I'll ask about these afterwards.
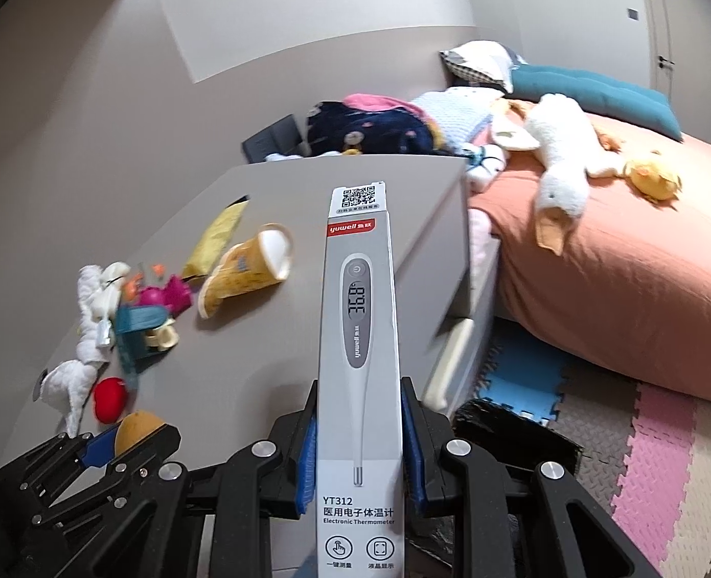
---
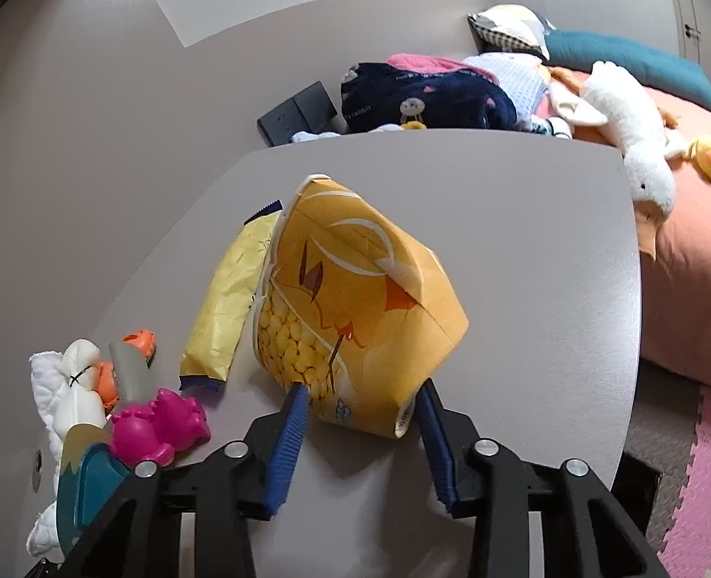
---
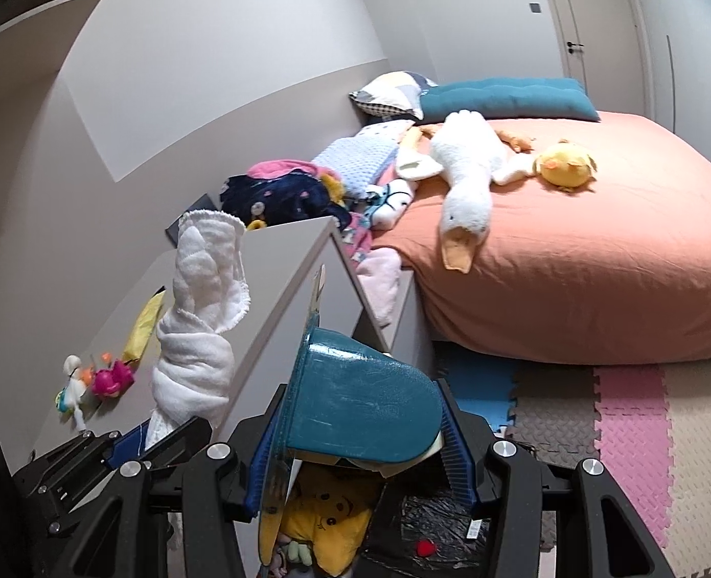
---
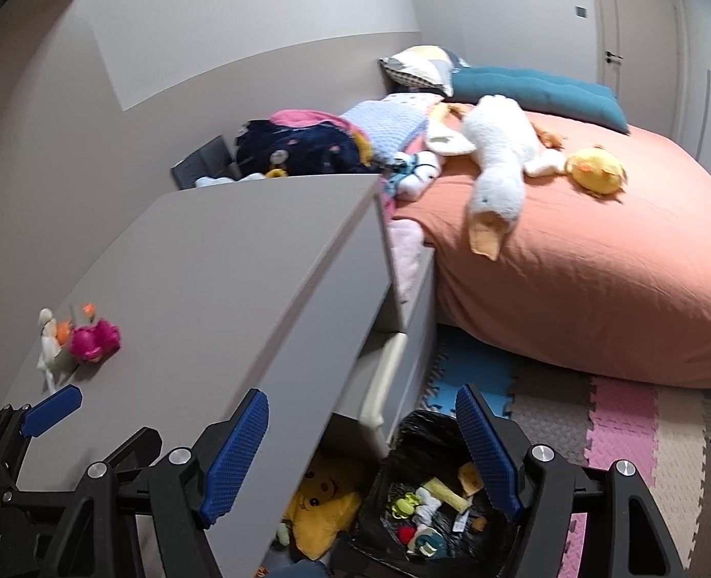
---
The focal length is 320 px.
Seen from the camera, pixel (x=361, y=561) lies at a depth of 58.4 centimetres.
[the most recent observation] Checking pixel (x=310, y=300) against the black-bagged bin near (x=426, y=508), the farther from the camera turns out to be the black-bagged bin near (x=426, y=508).
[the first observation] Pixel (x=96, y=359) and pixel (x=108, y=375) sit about 2.4 centimetres from each other.
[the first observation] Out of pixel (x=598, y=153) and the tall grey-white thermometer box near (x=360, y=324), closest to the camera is the tall grey-white thermometer box near (x=360, y=324).
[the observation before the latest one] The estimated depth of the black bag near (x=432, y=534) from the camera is 61.1 centimetres.
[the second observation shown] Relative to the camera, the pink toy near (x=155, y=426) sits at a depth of 12.8 centimetres.
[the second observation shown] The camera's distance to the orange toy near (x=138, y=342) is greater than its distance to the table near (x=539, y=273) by 6.0 centimetres.
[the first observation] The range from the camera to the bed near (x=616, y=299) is 58.0 centimetres.
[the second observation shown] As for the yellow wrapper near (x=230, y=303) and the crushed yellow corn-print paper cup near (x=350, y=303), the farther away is the yellow wrapper.
